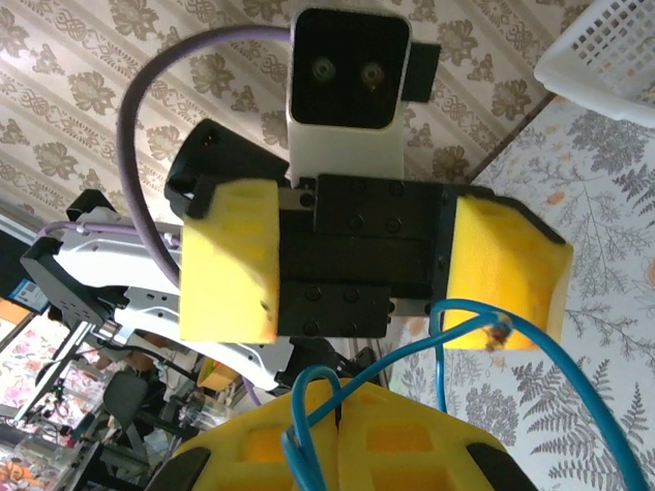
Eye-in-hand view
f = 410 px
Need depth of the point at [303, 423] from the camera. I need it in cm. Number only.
6.9
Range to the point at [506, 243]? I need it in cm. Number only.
11.9
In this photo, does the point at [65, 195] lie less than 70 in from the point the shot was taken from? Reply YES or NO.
YES
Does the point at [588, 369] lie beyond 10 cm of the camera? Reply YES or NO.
YES
